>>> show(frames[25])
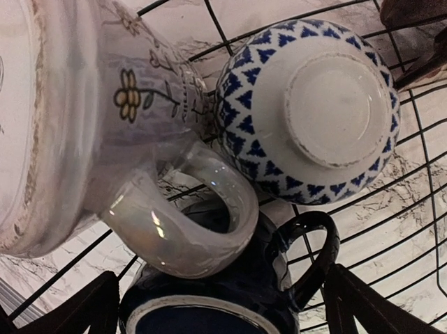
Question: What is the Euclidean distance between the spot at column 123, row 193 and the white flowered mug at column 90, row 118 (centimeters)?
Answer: 2.4 centimetres.

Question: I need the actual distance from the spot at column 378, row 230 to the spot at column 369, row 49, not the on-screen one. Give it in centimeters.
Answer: 15.3 centimetres.

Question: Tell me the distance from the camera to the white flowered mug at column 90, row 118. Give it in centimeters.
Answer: 3.6 centimetres.

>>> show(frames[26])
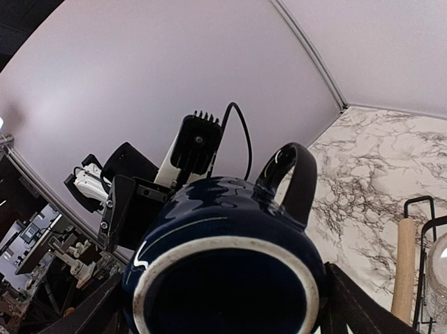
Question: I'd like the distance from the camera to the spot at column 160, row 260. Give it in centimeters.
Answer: 7.1 centimetres.

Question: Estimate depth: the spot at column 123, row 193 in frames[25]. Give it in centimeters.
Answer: 5.5 centimetres.

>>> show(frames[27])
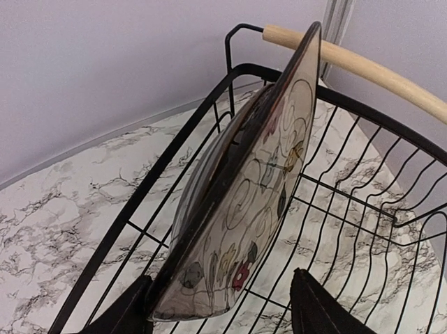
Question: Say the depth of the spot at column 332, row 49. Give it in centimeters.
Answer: 17.7 centimetres.

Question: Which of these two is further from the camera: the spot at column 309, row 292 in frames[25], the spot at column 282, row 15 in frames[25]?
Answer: The spot at column 282, row 15 in frames[25].

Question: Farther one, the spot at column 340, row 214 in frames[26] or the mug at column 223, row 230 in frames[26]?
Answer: The spot at column 340, row 214 in frames[26].

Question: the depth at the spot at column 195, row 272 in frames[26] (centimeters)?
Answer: 7.3 centimetres.

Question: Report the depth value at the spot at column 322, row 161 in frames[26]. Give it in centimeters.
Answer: 66.4 centimetres.

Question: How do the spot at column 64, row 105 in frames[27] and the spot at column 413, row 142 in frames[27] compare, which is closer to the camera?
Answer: The spot at column 413, row 142 in frames[27].

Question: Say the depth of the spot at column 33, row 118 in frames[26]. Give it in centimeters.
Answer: 62.7 centimetres.

